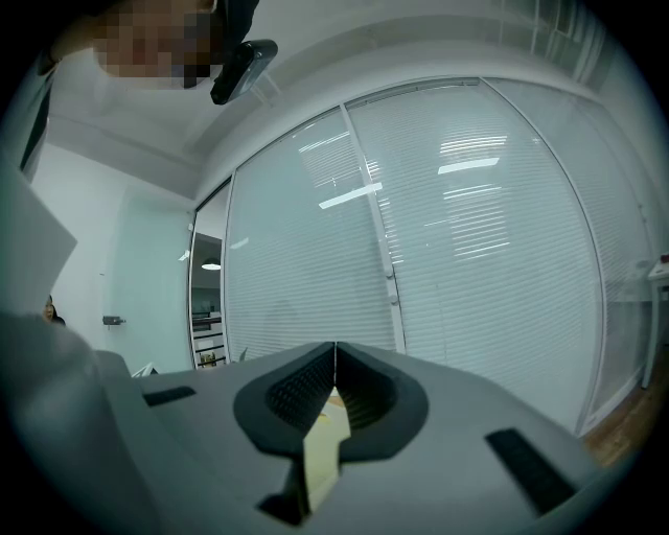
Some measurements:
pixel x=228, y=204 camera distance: 96 centimetres.
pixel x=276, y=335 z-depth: 70 centimetres.
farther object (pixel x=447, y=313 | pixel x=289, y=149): Pixel x=289, y=149.
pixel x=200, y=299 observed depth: 315 centimetres.
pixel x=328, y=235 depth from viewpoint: 66 centimetres.
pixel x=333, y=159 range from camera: 69 centimetres.
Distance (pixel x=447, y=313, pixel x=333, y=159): 83 centimetres.
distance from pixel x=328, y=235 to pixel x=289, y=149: 66 centimetres.
